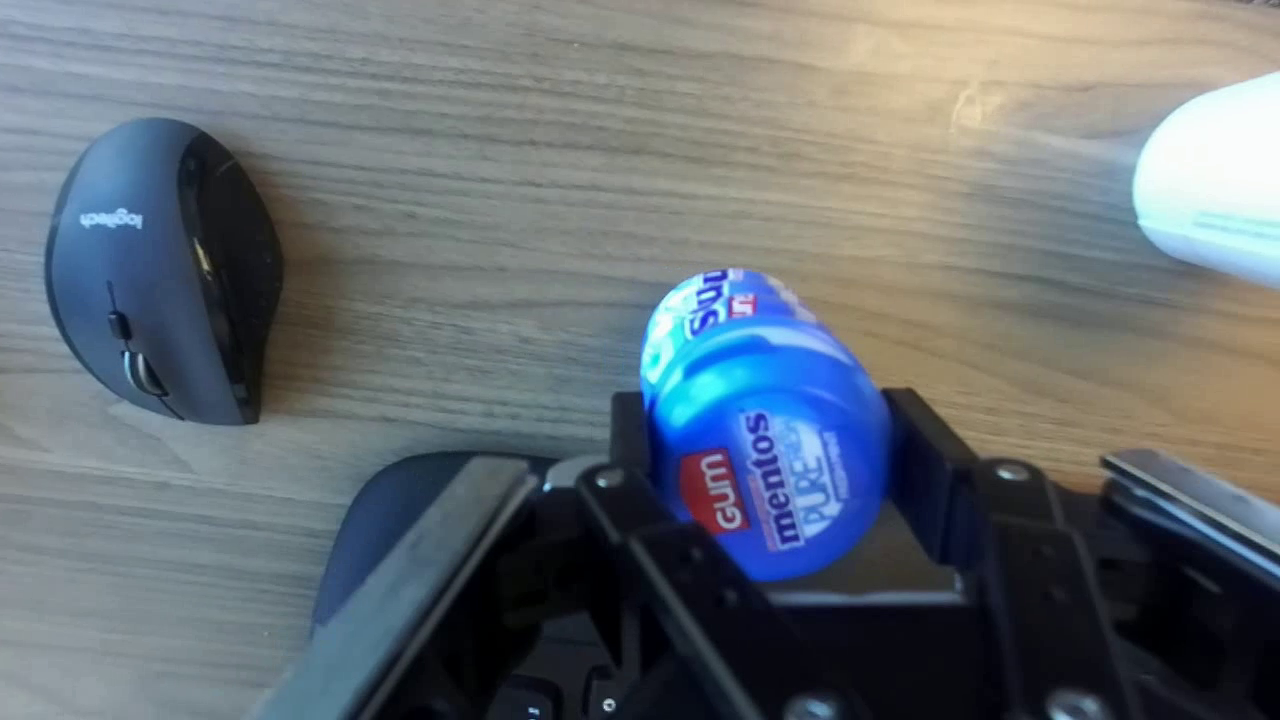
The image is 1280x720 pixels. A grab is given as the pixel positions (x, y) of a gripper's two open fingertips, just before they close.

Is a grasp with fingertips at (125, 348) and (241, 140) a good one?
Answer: No

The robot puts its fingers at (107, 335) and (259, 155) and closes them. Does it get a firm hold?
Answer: No

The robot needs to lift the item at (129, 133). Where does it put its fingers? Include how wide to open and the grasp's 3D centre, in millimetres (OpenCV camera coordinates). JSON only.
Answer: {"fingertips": [[54, 184], [297, 210]], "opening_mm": 84, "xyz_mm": [-159, -56, 252]}

